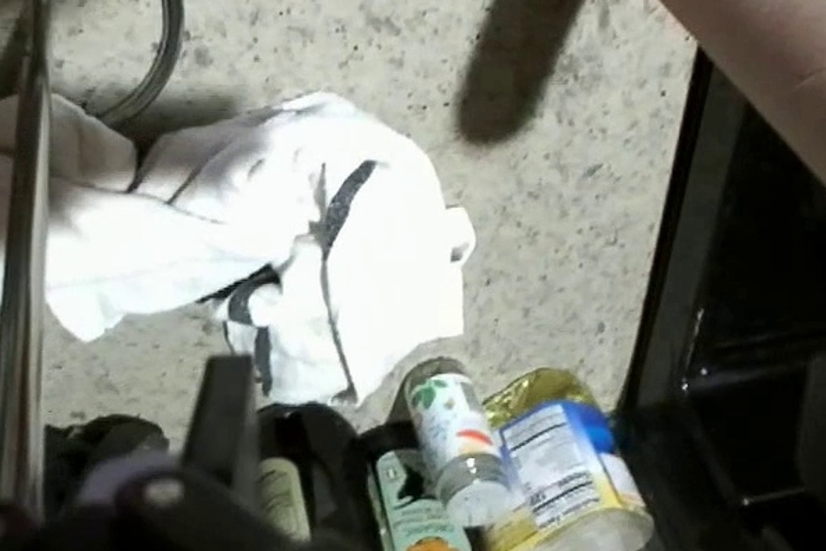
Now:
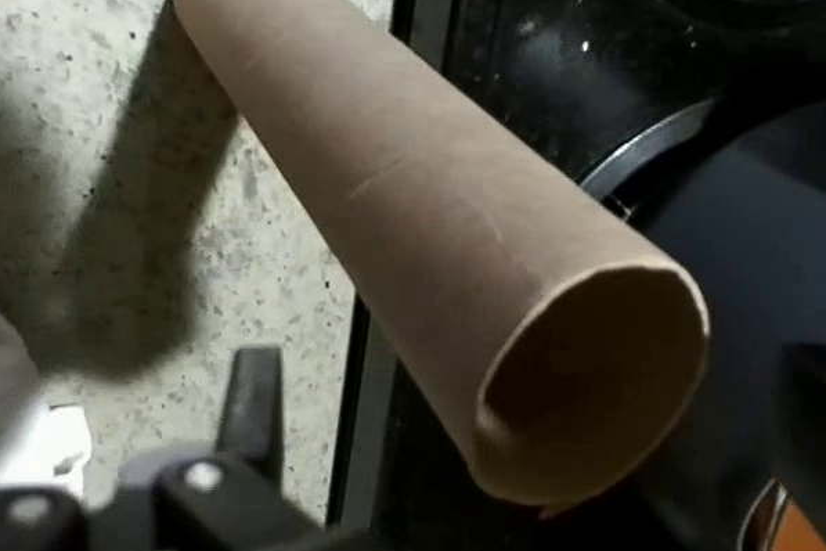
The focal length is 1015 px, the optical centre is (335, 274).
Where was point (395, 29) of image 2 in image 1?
out of view
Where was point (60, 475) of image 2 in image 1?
[454, 261]
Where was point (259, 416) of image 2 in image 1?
on the gripper
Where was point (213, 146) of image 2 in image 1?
out of view
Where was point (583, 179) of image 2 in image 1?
out of view
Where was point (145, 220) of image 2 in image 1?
[518, 56]
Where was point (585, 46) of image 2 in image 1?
out of view
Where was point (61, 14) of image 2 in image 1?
out of view
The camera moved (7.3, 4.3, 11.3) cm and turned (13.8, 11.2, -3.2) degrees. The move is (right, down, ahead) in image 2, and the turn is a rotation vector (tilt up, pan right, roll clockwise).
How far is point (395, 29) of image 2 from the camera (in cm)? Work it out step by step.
Same point in image 1: out of view, so can't triangulate
Depth by eye ≈ 43.6 cm
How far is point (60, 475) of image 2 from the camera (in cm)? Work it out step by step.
Same point in image 1: (454, 261)
Lens distortion: small
With the camera's turn undone = (454, 261) rotated by (-13.8, -11.2, 3.2) degrees = (248, 511)
Disparity in x = 248 - 60 = 188 px
Pixels from centre = 248 - 335 = -87 px
Depth = (focal length * move right - pixels from centre * move ahead) / disparity = (1015 * 7.3 - (-87) * 11.3) / 188 = (7409.5 - (-983.1)) / 188 = 8392.6 / 188 = 44.6 cm
